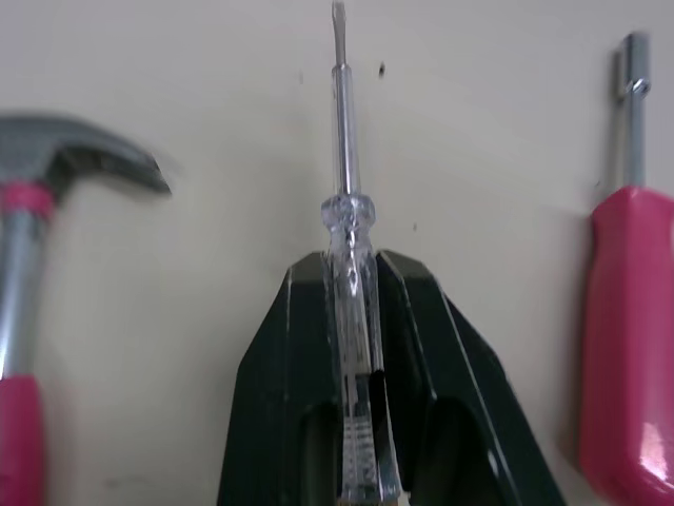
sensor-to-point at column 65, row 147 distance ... 133 mm.
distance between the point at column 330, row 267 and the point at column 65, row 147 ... 103 mm.
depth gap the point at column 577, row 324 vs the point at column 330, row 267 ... 24 mm.
